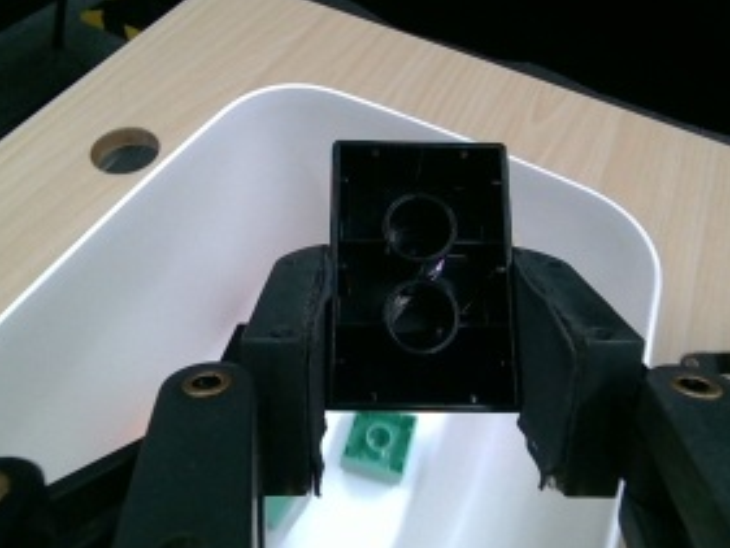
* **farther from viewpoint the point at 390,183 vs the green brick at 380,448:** The green brick at 380,448
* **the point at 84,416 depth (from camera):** 22.4 centimeters
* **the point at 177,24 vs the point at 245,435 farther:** The point at 177,24
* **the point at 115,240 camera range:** 20.2 centimeters
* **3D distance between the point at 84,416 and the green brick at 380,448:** 13.3 centimeters
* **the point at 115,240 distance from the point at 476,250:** 14.4 centimeters
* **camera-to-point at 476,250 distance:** 11.1 centimeters
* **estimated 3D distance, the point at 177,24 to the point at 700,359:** 48.7 centimeters
